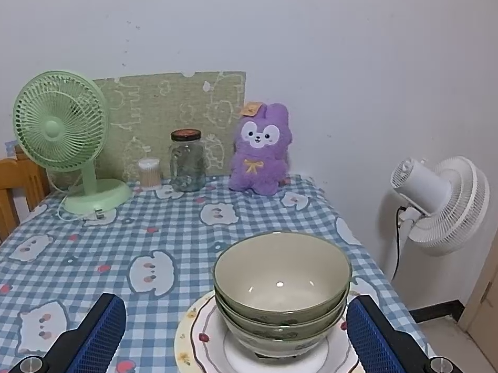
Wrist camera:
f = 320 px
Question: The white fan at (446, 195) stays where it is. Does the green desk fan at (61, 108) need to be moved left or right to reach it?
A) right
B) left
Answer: A

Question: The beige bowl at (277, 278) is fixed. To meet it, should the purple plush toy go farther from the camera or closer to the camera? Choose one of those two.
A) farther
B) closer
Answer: B

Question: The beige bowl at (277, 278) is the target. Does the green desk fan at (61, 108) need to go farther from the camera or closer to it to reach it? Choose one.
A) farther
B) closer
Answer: B

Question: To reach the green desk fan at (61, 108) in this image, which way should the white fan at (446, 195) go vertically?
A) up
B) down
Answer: A

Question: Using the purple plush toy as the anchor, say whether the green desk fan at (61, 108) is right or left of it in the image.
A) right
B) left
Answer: B

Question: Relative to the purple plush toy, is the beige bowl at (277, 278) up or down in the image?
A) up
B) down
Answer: B

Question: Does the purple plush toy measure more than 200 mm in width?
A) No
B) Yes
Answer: A

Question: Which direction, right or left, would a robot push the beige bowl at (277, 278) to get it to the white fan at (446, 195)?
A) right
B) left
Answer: A

